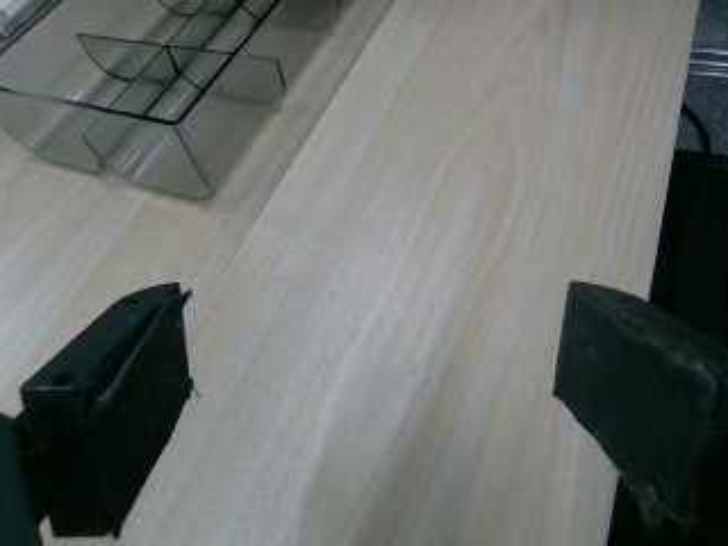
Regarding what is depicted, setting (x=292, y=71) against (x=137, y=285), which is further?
(x=292, y=71)

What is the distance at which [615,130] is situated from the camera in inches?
7.67

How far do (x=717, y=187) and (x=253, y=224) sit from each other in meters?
0.229

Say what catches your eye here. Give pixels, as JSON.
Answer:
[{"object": "box", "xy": [126, 103]}]

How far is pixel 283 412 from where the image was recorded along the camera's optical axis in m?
0.152

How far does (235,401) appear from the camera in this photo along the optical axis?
155 millimetres

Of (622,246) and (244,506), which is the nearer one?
(244,506)

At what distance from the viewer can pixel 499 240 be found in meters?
0.175

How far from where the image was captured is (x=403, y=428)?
0.475 feet

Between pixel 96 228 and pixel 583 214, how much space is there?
0.632 ft

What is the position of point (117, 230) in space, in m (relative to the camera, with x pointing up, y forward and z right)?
(0.018, 0.201, -0.104)

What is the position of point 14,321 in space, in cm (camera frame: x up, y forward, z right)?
(-1.9, 18.2, -13.6)

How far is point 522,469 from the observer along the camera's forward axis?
0.445ft

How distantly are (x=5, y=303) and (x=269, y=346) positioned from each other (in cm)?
11.5

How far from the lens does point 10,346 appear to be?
17.6 centimetres

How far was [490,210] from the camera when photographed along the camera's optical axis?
18.2 cm

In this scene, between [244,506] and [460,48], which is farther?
[460,48]

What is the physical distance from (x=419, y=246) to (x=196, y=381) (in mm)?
90
